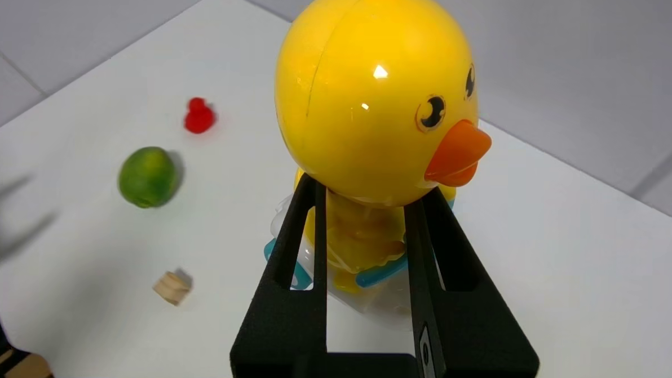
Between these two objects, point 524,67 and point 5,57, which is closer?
point 524,67

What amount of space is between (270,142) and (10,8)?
0.45 meters

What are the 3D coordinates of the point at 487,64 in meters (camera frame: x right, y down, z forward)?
(0.177, -0.146, 0.429)

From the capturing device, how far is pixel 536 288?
386mm

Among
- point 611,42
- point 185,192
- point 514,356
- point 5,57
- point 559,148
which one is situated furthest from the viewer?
point 5,57

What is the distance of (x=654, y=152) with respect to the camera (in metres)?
0.37

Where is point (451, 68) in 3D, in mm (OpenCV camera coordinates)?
(27, -28, 86)

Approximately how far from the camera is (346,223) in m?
0.12

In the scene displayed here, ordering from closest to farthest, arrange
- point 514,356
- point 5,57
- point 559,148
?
1. point 514,356
2. point 559,148
3. point 5,57

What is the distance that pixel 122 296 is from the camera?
427mm

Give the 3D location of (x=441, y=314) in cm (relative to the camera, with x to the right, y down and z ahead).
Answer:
(2.1, 2.5, 7.4)

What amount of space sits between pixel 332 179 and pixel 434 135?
28 millimetres

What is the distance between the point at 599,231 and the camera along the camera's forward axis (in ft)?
1.35

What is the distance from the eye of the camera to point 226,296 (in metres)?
0.41

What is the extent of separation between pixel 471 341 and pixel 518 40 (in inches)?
15.59

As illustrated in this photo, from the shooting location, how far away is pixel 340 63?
3.32 inches

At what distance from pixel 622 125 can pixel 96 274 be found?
2.019ft

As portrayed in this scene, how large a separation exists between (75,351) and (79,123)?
382 mm

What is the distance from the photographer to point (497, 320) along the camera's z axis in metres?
0.07

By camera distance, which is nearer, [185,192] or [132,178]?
[132,178]

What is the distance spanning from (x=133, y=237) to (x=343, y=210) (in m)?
0.44

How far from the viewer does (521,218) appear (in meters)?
0.43
